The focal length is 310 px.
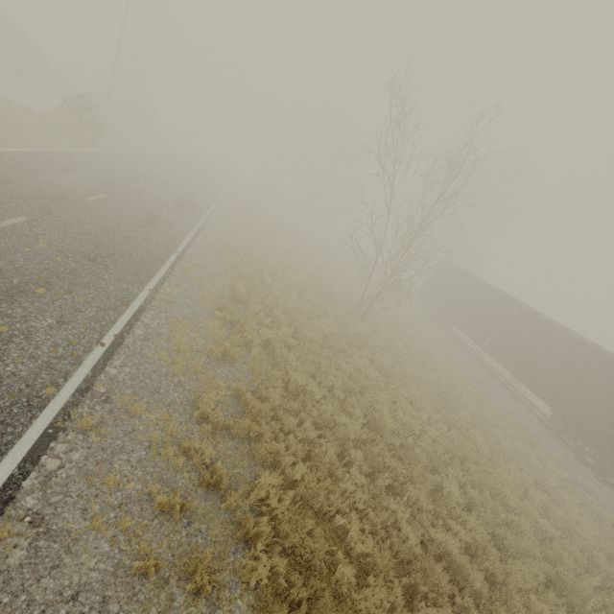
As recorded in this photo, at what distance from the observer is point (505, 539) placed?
768 cm

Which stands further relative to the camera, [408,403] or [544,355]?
[544,355]

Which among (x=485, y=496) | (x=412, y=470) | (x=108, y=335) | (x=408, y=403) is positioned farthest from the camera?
(x=408, y=403)

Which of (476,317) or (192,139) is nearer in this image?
(476,317)

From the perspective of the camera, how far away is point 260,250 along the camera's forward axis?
57.4ft

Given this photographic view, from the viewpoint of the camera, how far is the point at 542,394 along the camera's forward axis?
16.7m

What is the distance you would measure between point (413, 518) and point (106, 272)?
982 centimetres

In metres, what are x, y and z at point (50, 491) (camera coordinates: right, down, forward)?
(-3.35, 2.41, 4.00)

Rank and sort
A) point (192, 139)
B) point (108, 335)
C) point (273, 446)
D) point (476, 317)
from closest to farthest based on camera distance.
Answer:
point (273, 446), point (108, 335), point (476, 317), point (192, 139)

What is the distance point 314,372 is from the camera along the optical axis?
10.2m

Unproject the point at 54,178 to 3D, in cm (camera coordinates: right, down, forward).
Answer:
(-964, -489, 1171)

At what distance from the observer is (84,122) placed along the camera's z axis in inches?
760

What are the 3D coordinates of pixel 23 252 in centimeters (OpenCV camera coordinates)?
(-669, -128, 725)

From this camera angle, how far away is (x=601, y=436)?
45.9ft

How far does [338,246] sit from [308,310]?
2660 cm

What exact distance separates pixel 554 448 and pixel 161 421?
1825cm

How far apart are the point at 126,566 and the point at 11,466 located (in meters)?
1.93

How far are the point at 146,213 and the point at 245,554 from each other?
44.5ft

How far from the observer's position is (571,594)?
23.3 feet

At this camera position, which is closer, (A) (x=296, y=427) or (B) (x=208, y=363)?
(A) (x=296, y=427)

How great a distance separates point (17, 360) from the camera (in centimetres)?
505

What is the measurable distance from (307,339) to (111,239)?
7.34m
